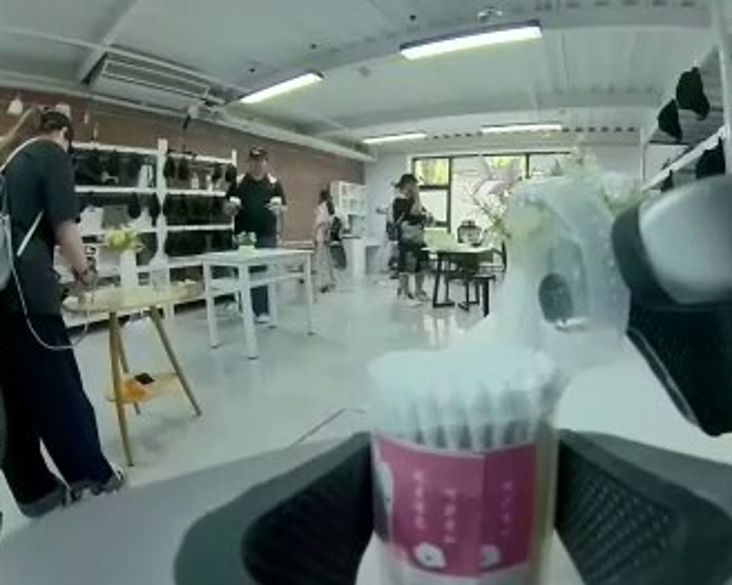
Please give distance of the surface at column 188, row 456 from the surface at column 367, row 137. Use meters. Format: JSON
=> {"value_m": 4.74}
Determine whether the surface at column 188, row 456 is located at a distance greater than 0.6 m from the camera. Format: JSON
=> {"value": true}
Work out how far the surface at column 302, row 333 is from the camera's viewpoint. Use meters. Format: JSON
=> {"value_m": 3.27}
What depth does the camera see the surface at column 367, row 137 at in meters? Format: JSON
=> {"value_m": 4.96}
